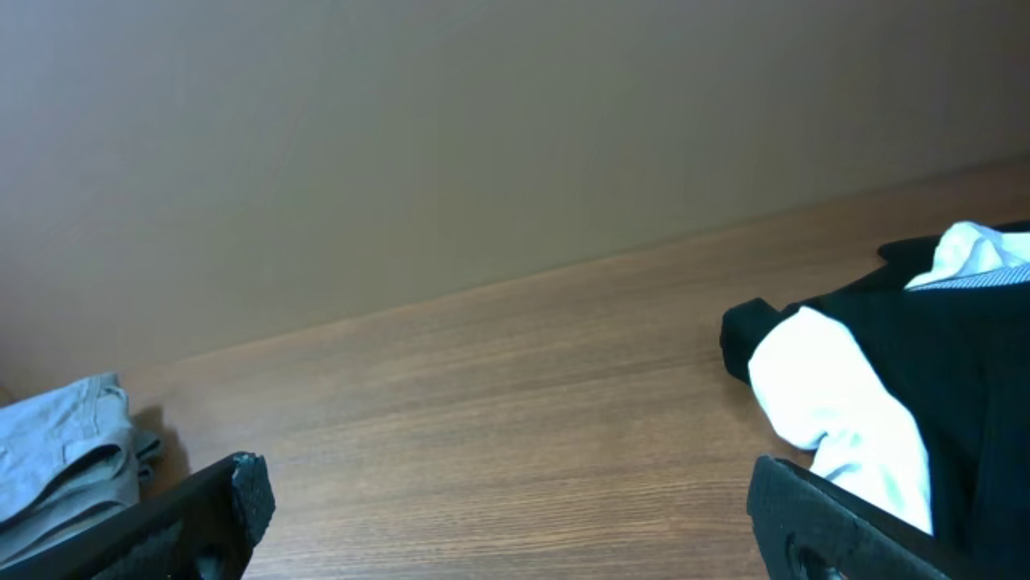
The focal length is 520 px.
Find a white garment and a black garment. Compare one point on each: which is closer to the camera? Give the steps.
White garment: at (834, 413), depth ≈ 28.3 cm
Black garment: at (942, 339), depth ≈ 32.0 cm
Depths: 28.3 < 32.0
Closer: white garment
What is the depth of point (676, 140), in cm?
54.5
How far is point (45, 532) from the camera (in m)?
0.40
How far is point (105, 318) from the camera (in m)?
0.76
